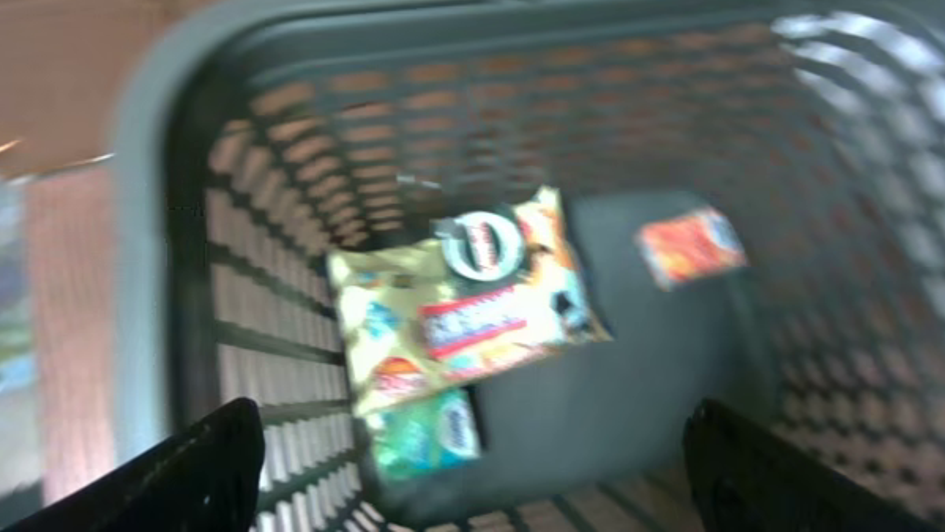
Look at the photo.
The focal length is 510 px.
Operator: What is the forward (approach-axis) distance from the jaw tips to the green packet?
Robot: around 8.2in
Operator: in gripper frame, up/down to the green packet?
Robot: down 8.4in
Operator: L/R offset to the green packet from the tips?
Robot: left 1.4in
